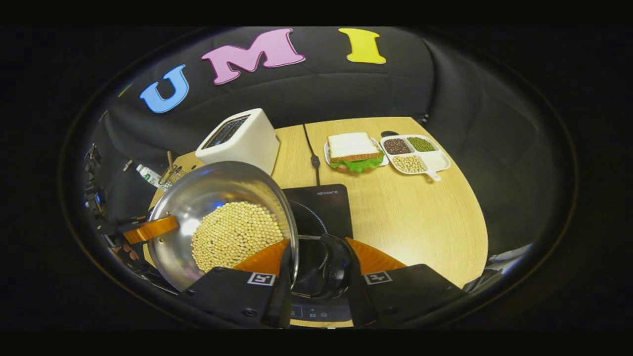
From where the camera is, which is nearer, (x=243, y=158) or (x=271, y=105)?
(x=243, y=158)

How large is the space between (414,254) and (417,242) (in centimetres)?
2.7

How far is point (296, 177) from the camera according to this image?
1.066 ft

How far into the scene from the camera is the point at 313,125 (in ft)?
1.485

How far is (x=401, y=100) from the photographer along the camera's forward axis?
0.426 metres

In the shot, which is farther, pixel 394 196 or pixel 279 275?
pixel 394 196

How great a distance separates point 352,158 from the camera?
0.935ft

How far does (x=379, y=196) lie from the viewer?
0.264 meters

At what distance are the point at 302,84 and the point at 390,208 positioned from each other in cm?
51.5

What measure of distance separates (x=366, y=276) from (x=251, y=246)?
15.2 cm

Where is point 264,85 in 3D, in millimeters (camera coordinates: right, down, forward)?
(-186, -425, 369)

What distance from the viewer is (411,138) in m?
0.347

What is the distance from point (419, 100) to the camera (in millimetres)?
397

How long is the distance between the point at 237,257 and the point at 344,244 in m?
0.143

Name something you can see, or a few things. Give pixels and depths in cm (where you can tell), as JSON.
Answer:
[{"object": "divided bean dish", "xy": [415, 153], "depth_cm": 30.6}, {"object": "sandwich plate", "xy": [353, 151]}, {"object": "black induction cooktop", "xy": [326, 207]}, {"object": "pot", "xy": [217, 198], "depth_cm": 20.7}]

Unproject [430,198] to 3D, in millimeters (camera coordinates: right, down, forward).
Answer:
(238, 19, 239)

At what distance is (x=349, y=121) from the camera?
44.3 centimetres

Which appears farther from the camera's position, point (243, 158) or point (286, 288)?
point (243, 158)
